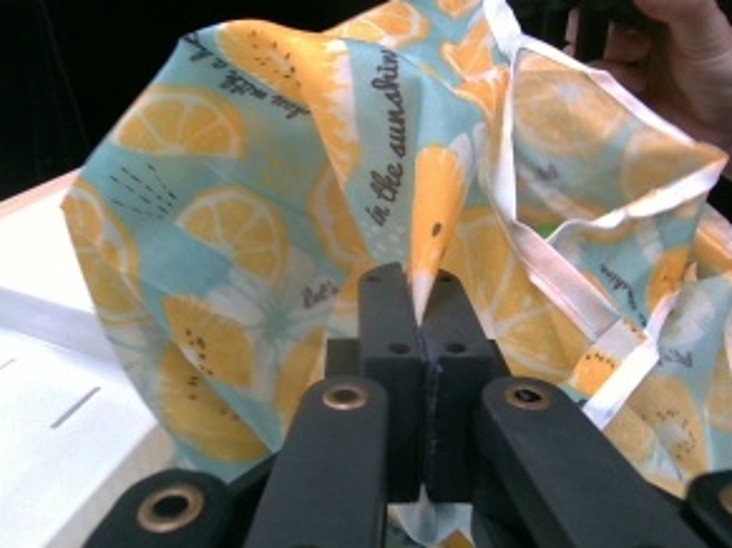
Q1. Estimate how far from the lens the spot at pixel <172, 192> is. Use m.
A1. approximately 0.150 m

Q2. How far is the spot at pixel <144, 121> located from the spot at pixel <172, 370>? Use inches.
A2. approximately 3.0 in

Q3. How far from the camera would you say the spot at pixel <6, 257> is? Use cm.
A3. approximately 42.9 cm

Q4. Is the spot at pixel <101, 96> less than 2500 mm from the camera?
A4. yes

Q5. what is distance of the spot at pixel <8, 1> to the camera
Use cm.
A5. approximately 116.9 cm

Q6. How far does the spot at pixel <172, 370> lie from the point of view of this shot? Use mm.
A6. approximately 170 mm

